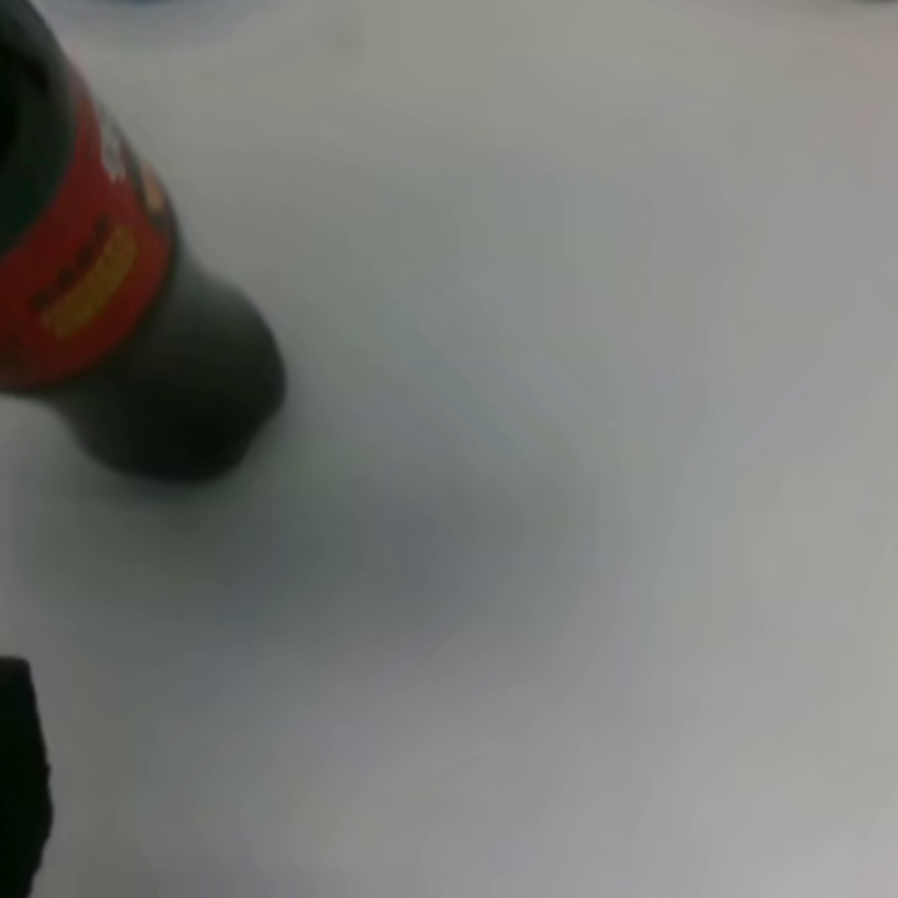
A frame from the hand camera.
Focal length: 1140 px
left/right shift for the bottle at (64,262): Left 7.2 cm.
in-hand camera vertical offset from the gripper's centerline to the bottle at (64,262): Up 2.9 cm.
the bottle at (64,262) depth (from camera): 19.1 cm.
